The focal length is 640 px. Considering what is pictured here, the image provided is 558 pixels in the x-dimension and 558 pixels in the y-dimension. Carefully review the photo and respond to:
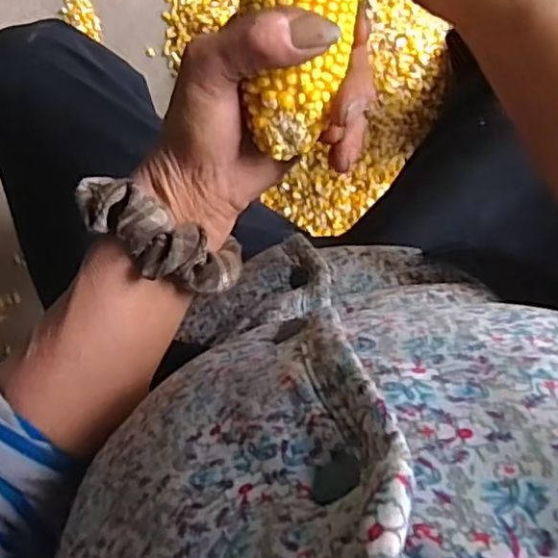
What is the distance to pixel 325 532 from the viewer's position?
153 millimetres

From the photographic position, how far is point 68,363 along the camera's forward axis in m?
0.286

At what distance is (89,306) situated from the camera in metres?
0.289

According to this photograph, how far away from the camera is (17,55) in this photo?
0.432m

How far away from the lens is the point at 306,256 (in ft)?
1.245

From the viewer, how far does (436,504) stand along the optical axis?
0.162m

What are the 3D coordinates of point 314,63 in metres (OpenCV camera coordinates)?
(0.014, -0.091, 0.257)

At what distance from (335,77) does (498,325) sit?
11.6 cm

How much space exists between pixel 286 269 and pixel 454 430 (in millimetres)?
214

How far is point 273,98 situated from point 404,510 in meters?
0.171

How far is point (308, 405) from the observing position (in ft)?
0.625

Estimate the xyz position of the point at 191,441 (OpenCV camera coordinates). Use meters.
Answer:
(-0.029, 0.047, 0.208)

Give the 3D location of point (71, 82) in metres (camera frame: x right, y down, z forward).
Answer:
(-0.158, -0.149, 0.446)

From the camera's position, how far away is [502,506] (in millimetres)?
160

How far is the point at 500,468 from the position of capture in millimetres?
169
